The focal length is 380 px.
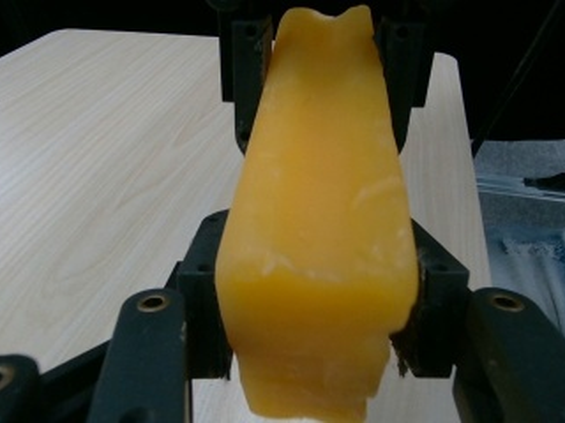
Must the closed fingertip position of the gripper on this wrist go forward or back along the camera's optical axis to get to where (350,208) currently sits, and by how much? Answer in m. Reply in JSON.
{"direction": "back", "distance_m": 0.043}

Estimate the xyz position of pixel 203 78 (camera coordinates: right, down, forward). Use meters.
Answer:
(-0.093, -0.158, 0.451)

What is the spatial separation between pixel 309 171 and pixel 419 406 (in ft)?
0.528

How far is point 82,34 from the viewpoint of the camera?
57.4 cm

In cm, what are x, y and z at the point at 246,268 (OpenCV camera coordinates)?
(-0.6, 0.9, 6.3)

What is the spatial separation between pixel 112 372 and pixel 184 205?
0.243 meters

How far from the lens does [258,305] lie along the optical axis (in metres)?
0.063

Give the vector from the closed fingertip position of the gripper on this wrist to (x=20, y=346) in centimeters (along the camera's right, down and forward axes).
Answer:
(-15.2, 6.7, 9.3)

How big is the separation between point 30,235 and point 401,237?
284 mm

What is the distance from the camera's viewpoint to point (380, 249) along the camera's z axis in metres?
0.065

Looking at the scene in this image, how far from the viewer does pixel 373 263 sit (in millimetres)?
64

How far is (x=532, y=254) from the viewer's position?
29.5cm

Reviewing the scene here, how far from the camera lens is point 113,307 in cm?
22.5

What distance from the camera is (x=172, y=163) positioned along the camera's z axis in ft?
1.078

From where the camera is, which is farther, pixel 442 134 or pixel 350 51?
pixel 442 134

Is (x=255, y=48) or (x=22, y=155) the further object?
(x=22, y=155)

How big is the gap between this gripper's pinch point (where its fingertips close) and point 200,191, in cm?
20.2

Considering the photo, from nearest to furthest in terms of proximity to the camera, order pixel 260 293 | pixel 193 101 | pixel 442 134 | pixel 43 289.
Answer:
pixel 260 293, pixel 43 289, pixel 442 134, pixel 193 101

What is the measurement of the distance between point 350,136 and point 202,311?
0.156 ft

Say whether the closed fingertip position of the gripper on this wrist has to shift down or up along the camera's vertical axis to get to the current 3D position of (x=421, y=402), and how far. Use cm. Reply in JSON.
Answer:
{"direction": "down", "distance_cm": 8.5}

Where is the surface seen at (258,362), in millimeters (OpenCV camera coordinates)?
(-5, 29, 73)

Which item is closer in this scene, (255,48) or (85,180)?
(255,48)

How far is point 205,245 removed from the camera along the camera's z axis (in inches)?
3.39

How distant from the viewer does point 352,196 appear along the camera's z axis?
0.072 meters

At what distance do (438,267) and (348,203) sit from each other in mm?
23

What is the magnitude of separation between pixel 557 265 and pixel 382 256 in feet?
0.954

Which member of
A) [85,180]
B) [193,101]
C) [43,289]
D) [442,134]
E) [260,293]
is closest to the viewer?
[260,293]
